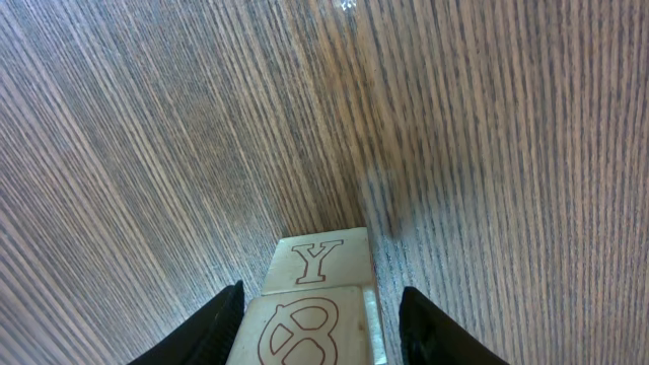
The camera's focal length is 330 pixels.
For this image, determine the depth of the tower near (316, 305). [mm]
around 79 millimetres
